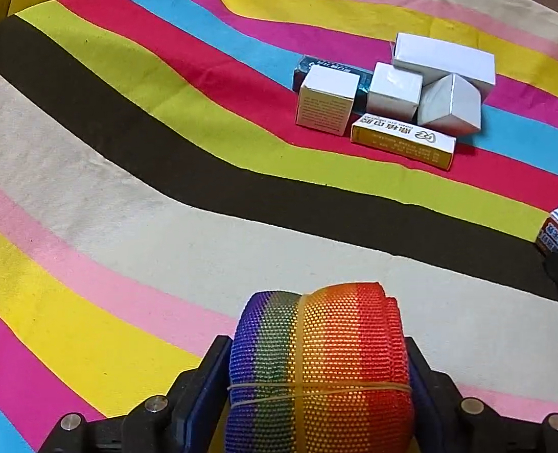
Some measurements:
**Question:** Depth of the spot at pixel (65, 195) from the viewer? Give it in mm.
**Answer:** 165

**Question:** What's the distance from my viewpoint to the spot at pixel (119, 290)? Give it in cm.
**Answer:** 14.4

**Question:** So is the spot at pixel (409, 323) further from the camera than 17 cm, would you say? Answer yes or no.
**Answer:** no

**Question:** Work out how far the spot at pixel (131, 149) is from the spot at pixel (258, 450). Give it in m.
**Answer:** 0.185

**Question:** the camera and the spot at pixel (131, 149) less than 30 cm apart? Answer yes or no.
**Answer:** yes

